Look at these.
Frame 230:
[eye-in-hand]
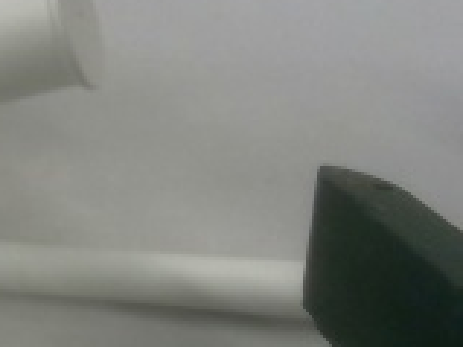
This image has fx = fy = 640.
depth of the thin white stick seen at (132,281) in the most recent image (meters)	0.16
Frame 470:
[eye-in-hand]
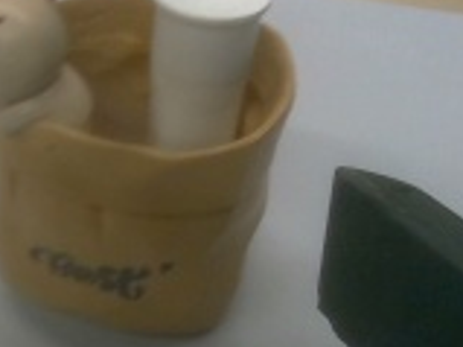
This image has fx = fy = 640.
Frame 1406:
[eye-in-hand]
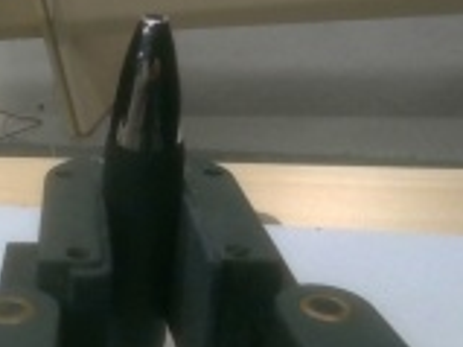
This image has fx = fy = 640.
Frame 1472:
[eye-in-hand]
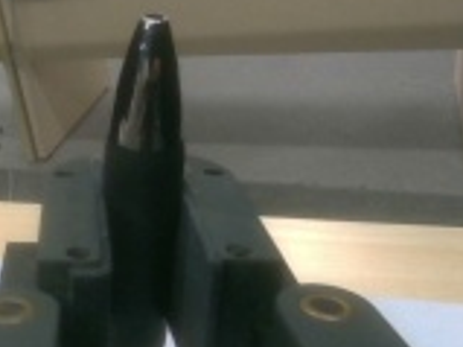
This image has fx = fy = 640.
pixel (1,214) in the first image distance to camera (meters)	0.18
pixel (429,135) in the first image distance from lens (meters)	0.18
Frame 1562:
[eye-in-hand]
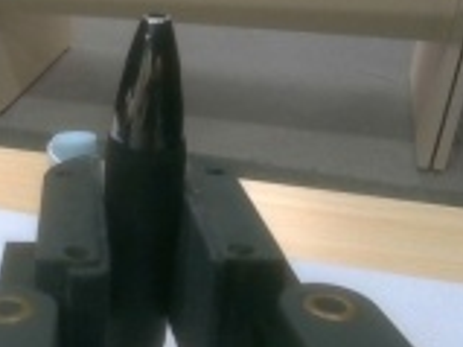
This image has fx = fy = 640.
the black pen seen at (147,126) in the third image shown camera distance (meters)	0.09
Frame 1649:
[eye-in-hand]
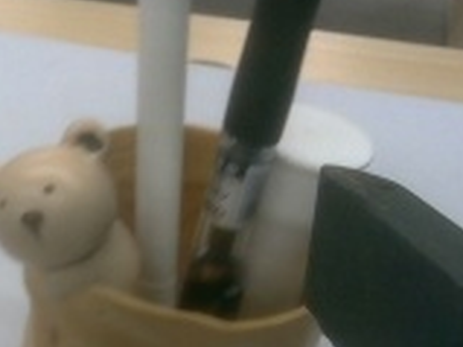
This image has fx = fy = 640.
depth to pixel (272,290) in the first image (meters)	0.16
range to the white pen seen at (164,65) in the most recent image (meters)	0.16
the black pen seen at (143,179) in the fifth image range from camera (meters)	0.09
